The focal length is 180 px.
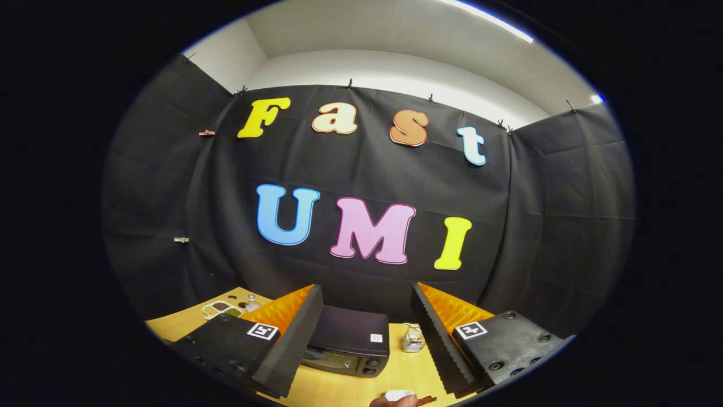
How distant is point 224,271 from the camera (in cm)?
67.9

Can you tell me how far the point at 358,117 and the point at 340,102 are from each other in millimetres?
169

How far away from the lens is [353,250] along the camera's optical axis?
0.773m

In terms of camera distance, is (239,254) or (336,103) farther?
(336,103)

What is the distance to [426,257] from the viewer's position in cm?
78.8

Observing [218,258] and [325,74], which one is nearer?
[218,258]

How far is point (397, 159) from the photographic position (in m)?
0.820

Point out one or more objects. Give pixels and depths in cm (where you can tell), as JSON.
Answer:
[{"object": "small wire basket", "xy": [413, 339]}, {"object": "brown strip", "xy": [424, 401]}, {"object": "oven", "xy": [347, 342], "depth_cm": 31.8}, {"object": "small bottle", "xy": [252, 301]}, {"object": "divided tray", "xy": [222, 308]}, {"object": "wooden table", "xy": [344, 390]}]

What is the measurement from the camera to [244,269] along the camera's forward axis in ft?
2.336

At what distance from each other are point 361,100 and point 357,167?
46.1 cm

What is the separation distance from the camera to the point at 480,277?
80.0cm

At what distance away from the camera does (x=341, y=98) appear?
0.838m

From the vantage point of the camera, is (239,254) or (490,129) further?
(490,129)

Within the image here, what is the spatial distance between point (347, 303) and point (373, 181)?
0.641 metres

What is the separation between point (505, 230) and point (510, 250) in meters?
0.134

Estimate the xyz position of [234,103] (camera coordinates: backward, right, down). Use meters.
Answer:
(-0.784, -0.891, -0.836)

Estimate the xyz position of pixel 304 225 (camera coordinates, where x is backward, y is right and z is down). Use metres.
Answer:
(-0.769, -0.268, 0.073)

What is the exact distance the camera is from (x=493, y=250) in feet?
2.682
